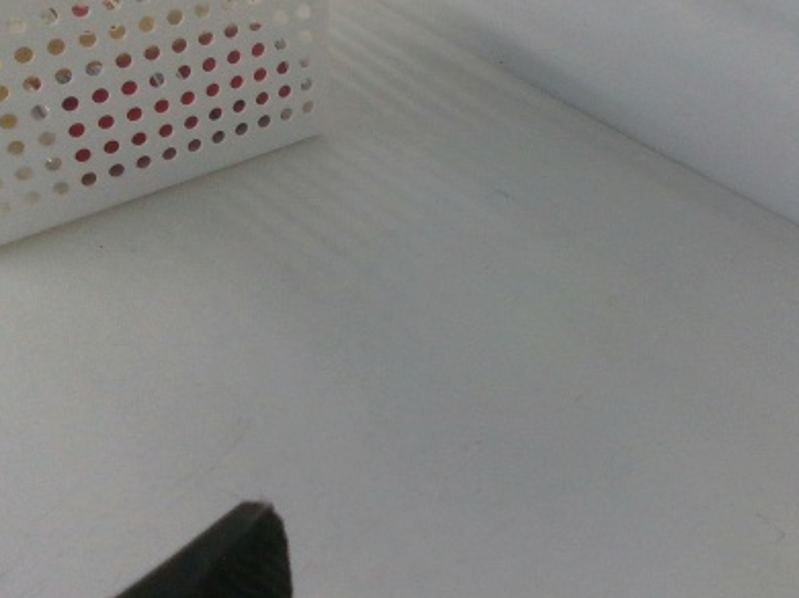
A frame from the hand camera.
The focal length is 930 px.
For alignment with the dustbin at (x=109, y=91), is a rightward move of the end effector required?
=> no
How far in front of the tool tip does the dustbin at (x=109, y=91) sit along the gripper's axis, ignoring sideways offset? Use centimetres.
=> about 39.0 cm
